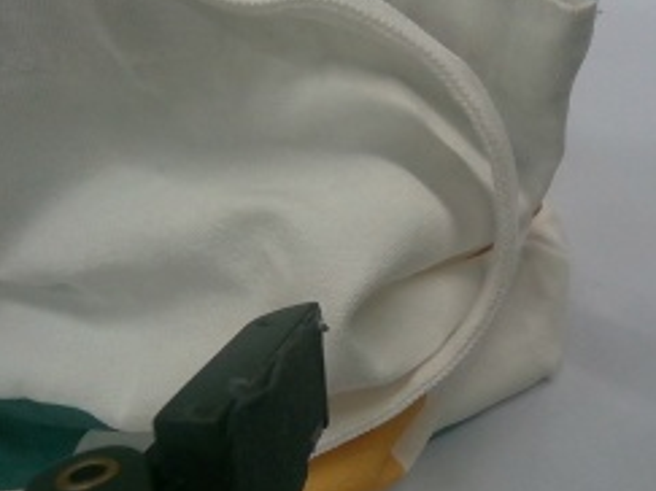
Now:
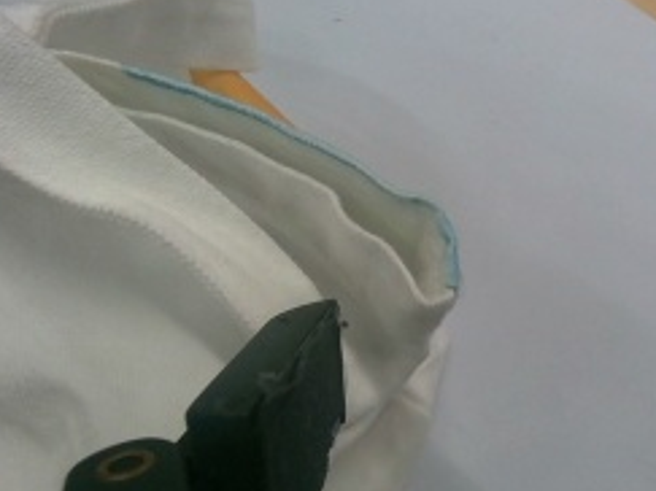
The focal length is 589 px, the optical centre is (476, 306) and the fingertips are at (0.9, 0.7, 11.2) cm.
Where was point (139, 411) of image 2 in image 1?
[343, 222]
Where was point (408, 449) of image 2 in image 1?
[557, 293]
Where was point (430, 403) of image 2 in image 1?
[565, 250]
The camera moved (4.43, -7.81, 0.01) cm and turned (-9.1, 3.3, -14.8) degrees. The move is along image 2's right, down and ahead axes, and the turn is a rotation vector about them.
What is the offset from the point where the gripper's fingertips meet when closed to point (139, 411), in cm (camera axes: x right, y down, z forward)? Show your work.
Match in image 1: (343, 222)
Lens distortion: small
With the camera's turn undone = (343, 222) rotated by (9.1, -3.3, 14.8) degrees = (341, 85)
Disparity in y = 85 - 411 = -326 px
Pixels from centre = 85 - 306 = -221 px
Depth = (focal length × move down - pixels from centre × move ahead) / disparity = (589 × (-7.81) - (-221) × 0.01) / (-326) = (-4600.09 - (-2.21)) / (-326) = -4597.88 / (-326) = 14.1 cm
Right of the camera = (x - centre x) × depth / focal length = (139 - 476) × 14.1 / 589 = -8.1 cm
Down from the camera = (y - centre y) × depth / focal length = (411 - 306) × 14.1 / 589 = 2.5 cm
From the fingertips = (right, down, depth) - fingertips = (-8.1, 2.5, 14.1) - (0.9, 0.7, 11.2) = (-9.0, 1.8, 2.9) cm
Would the fingertips close on that exact spot? no
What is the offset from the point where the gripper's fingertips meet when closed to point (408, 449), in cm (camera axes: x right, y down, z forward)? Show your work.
Match in image 1: (557, 293)
Lens distortion: small
With the camera's turn undone = (557, 293) rotated by (9.1, -3.3, 14.8) degrees = (537, 217)
Disparity in y = 217 - 449 = -232 px
Pixels from centre = 217 - 306 = -89 px
Depth = (focal length × move down - pixels from centre × move ahead) / disparity = (589 × (-7.81) - (-89) × 0.01) / (-232) = (-4600.09 - (-0.89)) / (-232) = -4599.2 / (-232) = 19.8 cm
Right of the camera = (x - centre x) × depth / focal length = (408 - 476) × 19.8 / 589 = -2.3 cm
Down from the camera = (y - centre y) × depth / focal length = (449 - 306) × 19.8 / 589 = 4.8 cm
From the fingertips = (right, down, depth) - fingertips = (-2.3, 4.8, 19.8) - (0.9, 0.7, 11.2) = (-3.2, 4.1, 8.6) cm
Would the fingertips close on that exact spot? no
